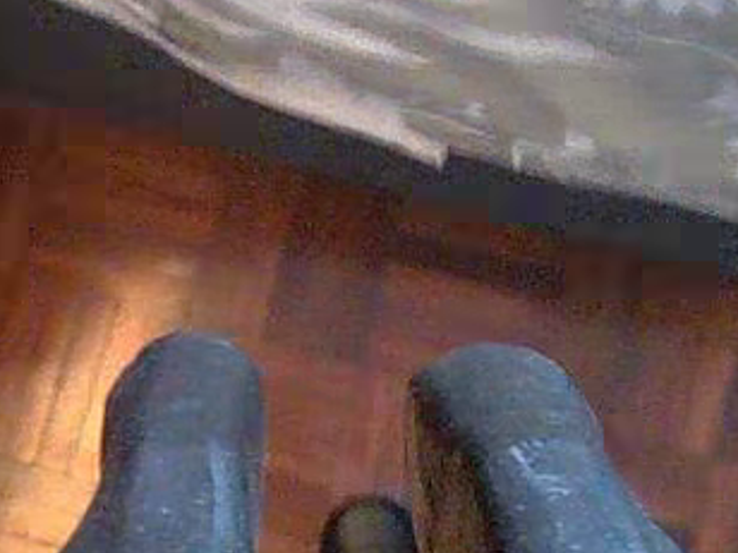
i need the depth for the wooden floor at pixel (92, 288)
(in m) 0.68 meters
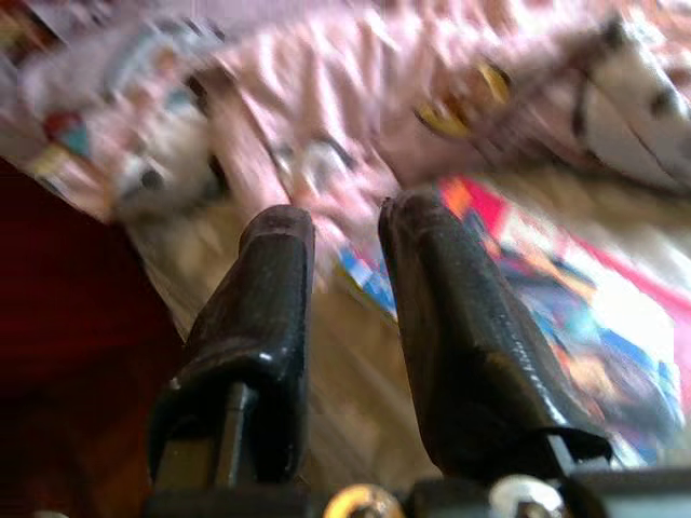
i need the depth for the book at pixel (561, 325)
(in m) 0.26 meters
